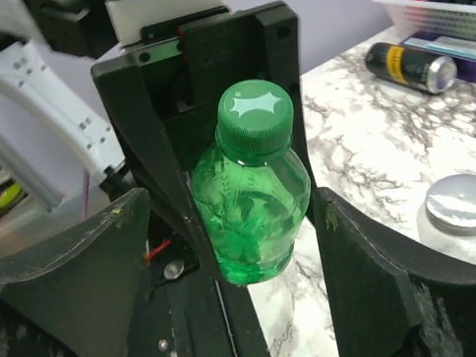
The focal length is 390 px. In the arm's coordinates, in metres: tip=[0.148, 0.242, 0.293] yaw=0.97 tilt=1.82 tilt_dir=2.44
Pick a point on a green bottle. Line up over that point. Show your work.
Green bottle: at (251, 185)
Where the gripper would land: below the picture
Offset right in the picture ≈ 0.005 m
Offset up in the picture ≈ 0.016 m
Picture right, in the arm's axes = (cos(yaw), sin(yaw)) = (cos(0.97), sin(0.97)) = (0.565, 0.825)
Picture up, in the arm's axes = (-sin(yaw), cos(yaw)) = (-0.825, 0.565)
Move = offset right × picture right + offset up × picture up = 0.005 × (0.565, 0.825) + 0.016 × (-0.825, 0.565) = (-0.010, 0.013) m
New position = tip + move = (0.148, 0.242) + (-0.010, 0.013) = (0.138, 0.255) m
Length of the move = √((-0.010)² + 0.013²) = 0.016 m
Lined up to begin with (within 0.02 m)? 0.016 < 0.02, so yes
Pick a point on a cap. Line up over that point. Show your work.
Cap: at (256, 109)
Where the gripper would land: below the picture
Offset right in the picture ≈ 0.021 m
Offset up in the picture ≈ 0.018 m
Picture right, in the arm's axes = (cos(yaw), sin(yaw)) = (cos(0.97), sin(0.97)) = (0.565, 0.825)
Picture up, in the arm's axes = (-sin(yaw), cos(yaw)) = (-0.825, 0.565)
Move = offset right × picture right + offset up × picture up = 0.021 × (0.565, 0.825) + 0.018 × (-0.825, 0.565) = (-0.003, 0.027) m
New position = tip + move = (0.148, 0.242) + (-0.003, 0.027) = (0.145, 0.269) m
Length of the move = √((-0.003)² + 0.027²) = 0.027 m
Lined up to begin with (within 0.02 m)? 0.027 ≥ 0.02, so no
